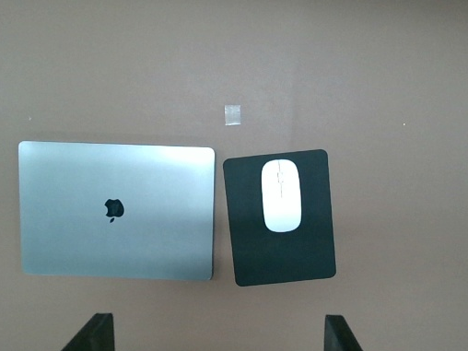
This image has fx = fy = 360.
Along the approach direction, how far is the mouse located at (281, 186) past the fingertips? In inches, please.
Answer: Roughly 15.7 in ahead of the tips.
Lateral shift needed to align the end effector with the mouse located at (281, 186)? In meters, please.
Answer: Close to 0.070 m to the right.
